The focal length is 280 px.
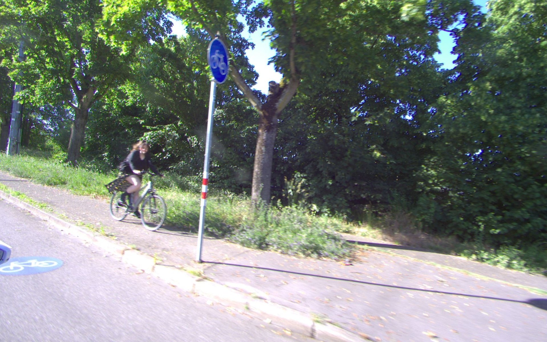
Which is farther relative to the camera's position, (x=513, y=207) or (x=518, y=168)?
(x=513, y=207)

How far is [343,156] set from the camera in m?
9.85

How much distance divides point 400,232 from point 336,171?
275 cm

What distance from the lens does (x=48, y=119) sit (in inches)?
1200

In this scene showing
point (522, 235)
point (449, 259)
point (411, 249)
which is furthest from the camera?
point (522, 235)

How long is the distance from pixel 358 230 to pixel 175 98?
11176 mm

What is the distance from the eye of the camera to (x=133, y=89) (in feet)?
56.4

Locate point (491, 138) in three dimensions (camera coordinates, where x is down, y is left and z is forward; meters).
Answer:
(-1.14, -6.43, 8.37)

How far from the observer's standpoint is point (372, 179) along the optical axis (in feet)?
34.5

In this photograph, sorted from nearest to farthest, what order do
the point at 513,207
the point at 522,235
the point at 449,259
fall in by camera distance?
the point at 449,259, the point at 522,235, the point at 513,207

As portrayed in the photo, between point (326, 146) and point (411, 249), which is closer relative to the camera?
point (411, 249)

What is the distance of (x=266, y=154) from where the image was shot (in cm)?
682

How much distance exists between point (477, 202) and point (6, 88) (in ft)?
87.3

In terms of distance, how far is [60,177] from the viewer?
422 inches

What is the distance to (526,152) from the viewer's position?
7383mm

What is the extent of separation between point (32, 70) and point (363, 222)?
56.0 ft

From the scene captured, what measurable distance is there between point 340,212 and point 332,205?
1.87ft

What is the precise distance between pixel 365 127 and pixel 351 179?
1.91 meters

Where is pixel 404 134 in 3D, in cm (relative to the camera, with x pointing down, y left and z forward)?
(-199, -613, 1328)

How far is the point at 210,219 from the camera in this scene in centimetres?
657

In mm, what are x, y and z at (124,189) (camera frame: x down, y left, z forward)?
(215, 3205, 6003)

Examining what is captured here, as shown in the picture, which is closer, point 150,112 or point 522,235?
point 522,235

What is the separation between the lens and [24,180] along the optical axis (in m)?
11.0
